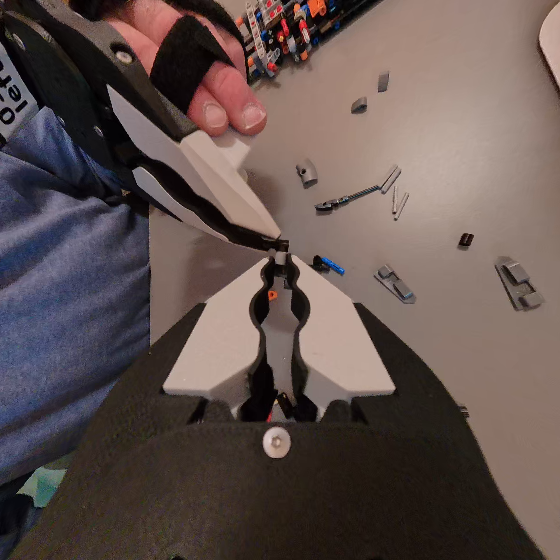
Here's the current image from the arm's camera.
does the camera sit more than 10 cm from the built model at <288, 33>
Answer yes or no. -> Yes.
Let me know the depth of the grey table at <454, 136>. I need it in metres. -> Estimated at 0.195 m.
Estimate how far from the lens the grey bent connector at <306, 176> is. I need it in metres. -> Estimated at 0.243 m.
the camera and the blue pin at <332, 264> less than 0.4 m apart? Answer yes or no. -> Yes.
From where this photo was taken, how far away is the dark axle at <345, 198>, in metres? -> I'd estimate 0.224 m.
